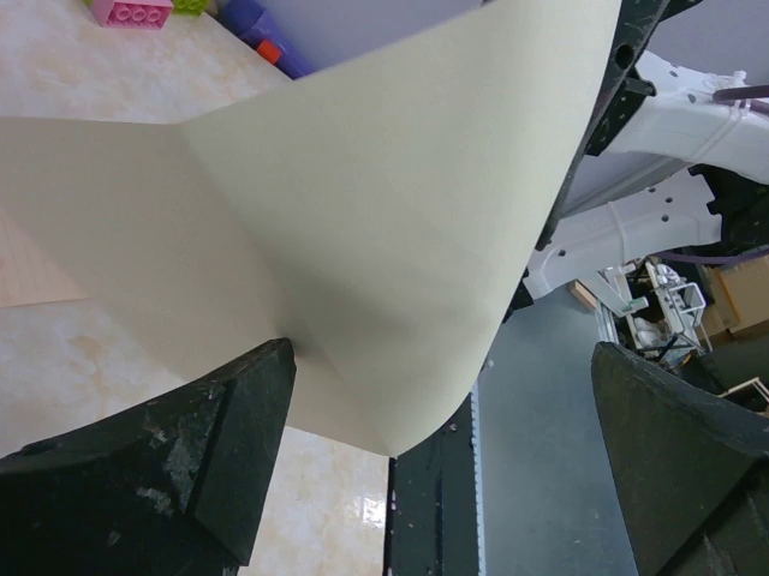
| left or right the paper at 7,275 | Left |
